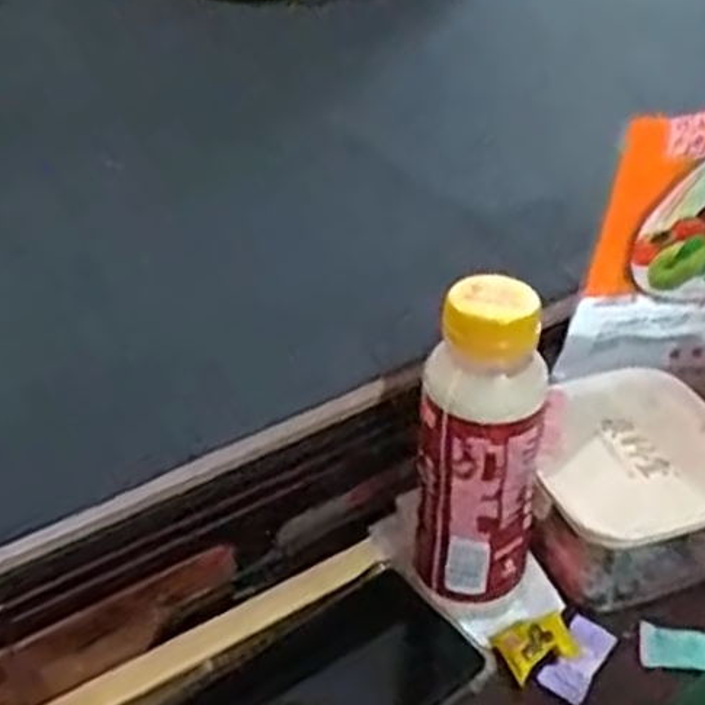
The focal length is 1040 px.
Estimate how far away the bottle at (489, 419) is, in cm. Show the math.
Edges: (499, 273), (466, 607)
Real size ≈ 15.3 cm
Size in the image = sqrt((499 - 466)^2 + (607 - 273)^2) = 336 px
Depth = focal length * real size / size in the image = 1040 * 15.3 / 336 = 47.4 cm
